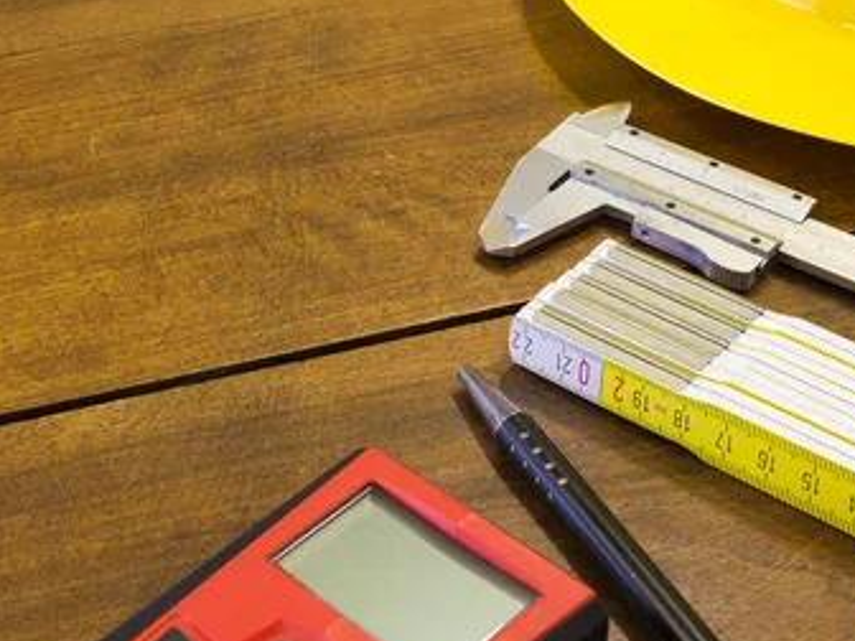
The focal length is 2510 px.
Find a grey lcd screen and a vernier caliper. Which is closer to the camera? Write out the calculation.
Grey lcd screen: pixel (405, 583), depth ≈ 42.5 cm
Vernier caliper: pixel (757, 232), depth ≈ 50.8 cm
Depths: 42.5 < 50.8
Answer: grey lcd screen
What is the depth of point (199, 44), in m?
0.583
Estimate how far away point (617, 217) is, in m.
0.519
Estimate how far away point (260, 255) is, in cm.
51.7
